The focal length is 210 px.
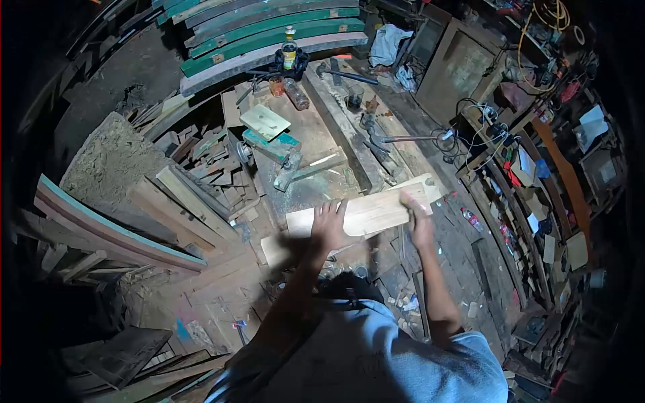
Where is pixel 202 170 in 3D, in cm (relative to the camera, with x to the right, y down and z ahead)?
(-70.7, -16.4, 101.3)

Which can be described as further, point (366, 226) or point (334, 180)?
point (334, 180)

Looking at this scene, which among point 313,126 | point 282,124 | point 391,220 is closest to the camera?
point 391,220

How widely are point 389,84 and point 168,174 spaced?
6.994 ft

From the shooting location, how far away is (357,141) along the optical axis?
2.083ft

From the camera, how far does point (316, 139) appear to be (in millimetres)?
763

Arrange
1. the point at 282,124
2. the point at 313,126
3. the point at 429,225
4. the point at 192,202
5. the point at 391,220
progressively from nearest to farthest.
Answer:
1. the point at 429,225
2. the point at 391,220
3. the point at 282,124
4. the point at 313,126
5. the point at 192,202

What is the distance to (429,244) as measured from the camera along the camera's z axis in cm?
55.2

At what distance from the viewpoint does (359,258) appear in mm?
1395

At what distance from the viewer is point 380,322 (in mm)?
383

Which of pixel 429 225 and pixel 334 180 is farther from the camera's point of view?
pixel 334 180

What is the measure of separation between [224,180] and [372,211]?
97.8 cm

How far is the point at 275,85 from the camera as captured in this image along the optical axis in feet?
2.626

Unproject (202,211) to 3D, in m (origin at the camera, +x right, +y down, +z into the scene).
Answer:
(-0.680, 0.061, 0.981)

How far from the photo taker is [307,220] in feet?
1.998

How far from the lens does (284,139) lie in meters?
0.691

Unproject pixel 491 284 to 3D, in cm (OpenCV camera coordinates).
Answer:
(148.8, 76.7, 130.9)

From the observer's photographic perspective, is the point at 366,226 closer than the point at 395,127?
Yes

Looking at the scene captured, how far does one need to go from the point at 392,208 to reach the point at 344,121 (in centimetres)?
32.8

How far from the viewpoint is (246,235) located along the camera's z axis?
4.349 feet

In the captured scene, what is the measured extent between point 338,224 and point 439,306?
350 mm

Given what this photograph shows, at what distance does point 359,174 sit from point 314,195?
0.538 ft

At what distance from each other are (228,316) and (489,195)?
8.085 feet
